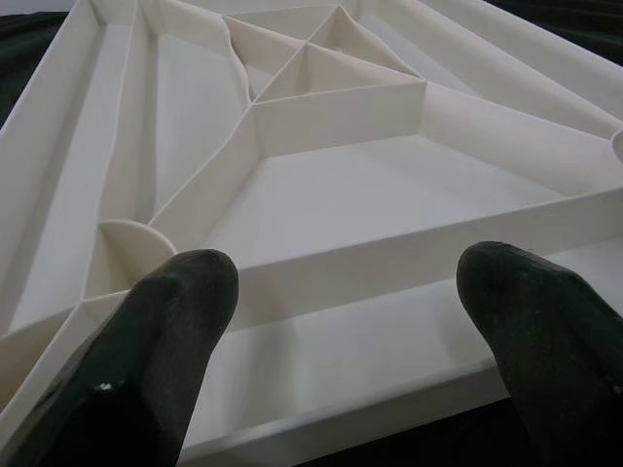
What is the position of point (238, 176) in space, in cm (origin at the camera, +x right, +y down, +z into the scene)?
(-3.7, -2.7, 19.5)

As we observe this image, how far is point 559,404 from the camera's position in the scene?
6.7 cm

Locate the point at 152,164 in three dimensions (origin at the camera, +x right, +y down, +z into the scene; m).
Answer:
(-0.085, -0.035, 0.208)

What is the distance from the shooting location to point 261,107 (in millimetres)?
197

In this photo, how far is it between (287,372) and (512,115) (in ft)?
0.510

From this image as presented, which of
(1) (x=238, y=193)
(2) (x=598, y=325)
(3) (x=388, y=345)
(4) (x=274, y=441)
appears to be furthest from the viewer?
(1) (x=238, y=193)

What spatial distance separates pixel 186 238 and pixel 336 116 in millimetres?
107

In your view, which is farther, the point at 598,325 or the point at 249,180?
the point at 249,180

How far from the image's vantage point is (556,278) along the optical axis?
0.073 meters

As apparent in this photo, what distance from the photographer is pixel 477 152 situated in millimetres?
212

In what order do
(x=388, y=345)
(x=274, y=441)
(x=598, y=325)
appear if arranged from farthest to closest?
(x=388, y=345)
(x=274, y=441)
(x=598, y=325)

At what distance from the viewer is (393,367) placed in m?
0.133

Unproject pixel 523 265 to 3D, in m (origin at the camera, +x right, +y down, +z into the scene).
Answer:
(0.042, 0.007, 0.081)

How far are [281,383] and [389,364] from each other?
3.7 centimetres

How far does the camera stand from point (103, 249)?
0.130 m

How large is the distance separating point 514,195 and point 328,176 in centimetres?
9.1

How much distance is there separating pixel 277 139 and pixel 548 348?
171mm

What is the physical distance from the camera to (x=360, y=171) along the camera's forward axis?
21.1cm

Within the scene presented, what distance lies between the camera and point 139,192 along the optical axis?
18.9 cm

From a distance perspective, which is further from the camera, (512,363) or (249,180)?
(249,180)

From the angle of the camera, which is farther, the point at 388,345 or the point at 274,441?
the point at 388,345

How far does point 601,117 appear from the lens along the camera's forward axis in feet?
0.664

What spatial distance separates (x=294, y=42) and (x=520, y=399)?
247 mm
